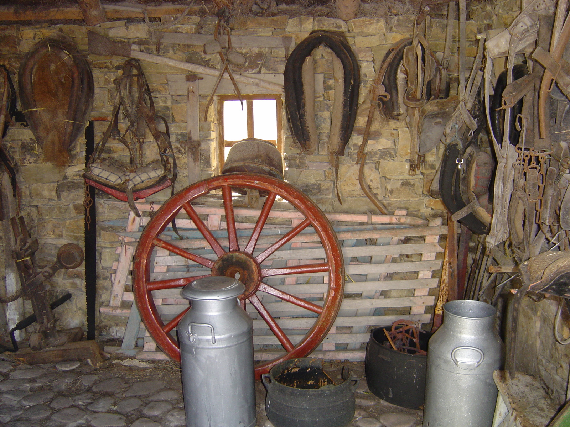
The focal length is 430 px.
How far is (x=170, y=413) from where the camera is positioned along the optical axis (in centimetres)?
273

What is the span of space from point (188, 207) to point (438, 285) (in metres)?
2.09

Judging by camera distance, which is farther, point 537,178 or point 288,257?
point 288,257

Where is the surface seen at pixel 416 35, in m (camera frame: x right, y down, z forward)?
(0.94, -1.28, 3.06)

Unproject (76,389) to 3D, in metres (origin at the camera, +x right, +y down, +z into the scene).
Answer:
(-1.48, 1.25, 3.01)

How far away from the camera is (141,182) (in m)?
3.39

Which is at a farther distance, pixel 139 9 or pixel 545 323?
pixel 139 9

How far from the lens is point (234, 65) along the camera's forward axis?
340cm

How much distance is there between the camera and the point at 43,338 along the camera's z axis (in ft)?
11.4

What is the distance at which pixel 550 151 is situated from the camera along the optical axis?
6.55 feet

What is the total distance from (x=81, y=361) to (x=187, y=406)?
54.5 inches

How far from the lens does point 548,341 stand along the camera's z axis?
2115mm

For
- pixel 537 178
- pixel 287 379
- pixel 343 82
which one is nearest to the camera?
pixel 537 178

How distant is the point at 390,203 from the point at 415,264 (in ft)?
1.74

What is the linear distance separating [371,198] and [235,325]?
5.29ft

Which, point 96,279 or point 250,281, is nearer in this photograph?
point 250,281

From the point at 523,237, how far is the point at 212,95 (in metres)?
2.41

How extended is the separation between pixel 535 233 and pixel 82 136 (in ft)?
11.1

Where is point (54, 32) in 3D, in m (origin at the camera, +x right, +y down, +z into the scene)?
(-1.88, -1.47, 3.46)

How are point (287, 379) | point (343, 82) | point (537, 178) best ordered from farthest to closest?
1. point (343, 82)
2. point (287, 379)
3. point (537, 178)

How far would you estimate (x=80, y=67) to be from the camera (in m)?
3.40

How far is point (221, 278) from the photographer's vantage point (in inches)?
101

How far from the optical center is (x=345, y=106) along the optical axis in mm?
3248
